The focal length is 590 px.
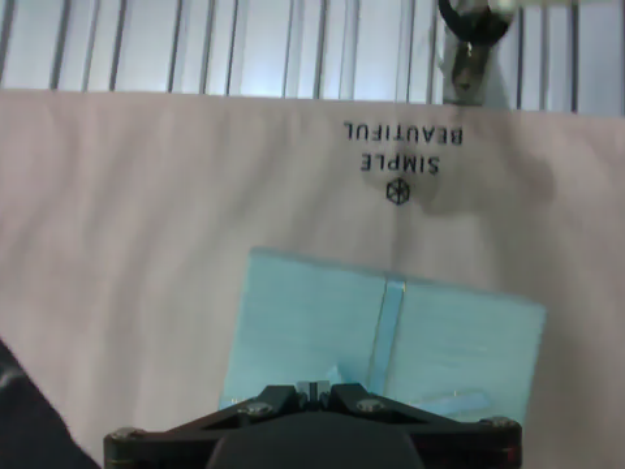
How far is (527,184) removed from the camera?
15.89 inches

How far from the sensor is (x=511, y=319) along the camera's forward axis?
294 mm

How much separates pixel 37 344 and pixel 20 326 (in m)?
0.016

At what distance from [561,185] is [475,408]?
0.616 ft

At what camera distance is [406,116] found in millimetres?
407

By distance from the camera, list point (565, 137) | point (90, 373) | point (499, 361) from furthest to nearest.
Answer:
point (565, 137) → point (90, 373) → point (499, 361)

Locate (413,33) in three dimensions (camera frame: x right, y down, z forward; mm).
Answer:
(72, -144, 420)

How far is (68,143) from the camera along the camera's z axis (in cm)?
39.7

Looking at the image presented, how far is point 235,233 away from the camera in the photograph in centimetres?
39.4

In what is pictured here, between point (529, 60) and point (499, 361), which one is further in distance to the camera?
point (529, 60)

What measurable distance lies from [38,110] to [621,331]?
41.9cm

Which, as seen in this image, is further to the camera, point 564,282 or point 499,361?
point 564,282

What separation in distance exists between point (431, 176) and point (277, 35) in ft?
0.482

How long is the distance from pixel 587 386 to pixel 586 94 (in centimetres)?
20.3

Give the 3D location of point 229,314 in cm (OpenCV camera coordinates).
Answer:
(-5.4, 5.3, 38.8)

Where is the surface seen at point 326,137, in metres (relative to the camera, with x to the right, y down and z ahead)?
(0.009, -0.067, 0.403)

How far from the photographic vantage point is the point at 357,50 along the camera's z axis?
0.417 m

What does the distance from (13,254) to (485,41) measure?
334mm

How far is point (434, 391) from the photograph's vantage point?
0.959 feet

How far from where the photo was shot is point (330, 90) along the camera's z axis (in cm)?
41.3

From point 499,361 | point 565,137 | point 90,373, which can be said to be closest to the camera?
point 499,361

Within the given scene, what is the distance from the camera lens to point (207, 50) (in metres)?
0.413

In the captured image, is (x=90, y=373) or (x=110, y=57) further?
(x=110, y=57)
